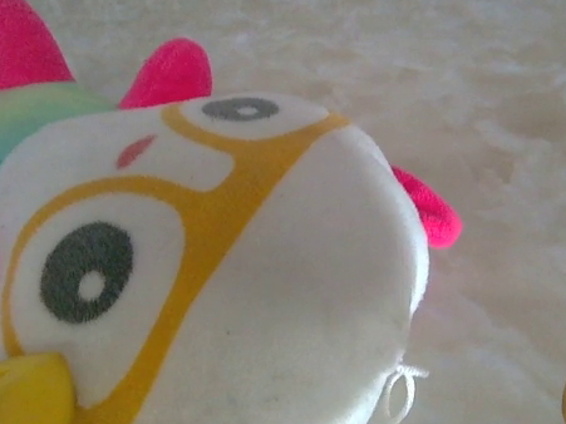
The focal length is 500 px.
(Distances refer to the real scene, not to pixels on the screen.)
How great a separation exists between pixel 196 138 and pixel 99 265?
36mm

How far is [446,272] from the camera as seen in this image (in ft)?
0.596

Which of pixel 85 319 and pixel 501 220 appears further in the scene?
pixel 501 220

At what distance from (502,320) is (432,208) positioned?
0.161 ft

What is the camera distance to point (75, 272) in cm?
10.5

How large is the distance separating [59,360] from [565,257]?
172 millimetres

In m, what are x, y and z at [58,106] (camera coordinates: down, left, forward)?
(-0.035, 0.075, 0.168)

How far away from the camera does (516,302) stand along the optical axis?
0.561 feet

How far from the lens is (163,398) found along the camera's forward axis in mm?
93

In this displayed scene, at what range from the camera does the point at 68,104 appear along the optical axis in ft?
0.555

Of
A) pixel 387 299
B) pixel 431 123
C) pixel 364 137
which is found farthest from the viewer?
pixel 431 123

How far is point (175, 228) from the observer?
0.339ft

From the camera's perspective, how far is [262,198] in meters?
0.105

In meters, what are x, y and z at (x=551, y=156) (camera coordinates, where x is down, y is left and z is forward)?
(-0.025, -0.121, 0.214)

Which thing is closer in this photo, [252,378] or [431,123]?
[252,378]

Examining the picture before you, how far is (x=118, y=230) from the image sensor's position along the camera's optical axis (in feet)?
0.351

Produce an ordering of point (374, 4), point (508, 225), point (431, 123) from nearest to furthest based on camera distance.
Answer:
point (508, 225) → point (431, 123) → point (374, 4)

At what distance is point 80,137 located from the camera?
0.426ft

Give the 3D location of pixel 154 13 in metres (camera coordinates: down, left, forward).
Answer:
(-0.132, 0.084, 0.328)

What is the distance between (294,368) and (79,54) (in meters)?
0.272

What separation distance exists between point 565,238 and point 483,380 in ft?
0.231

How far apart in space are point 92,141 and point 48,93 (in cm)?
6.4
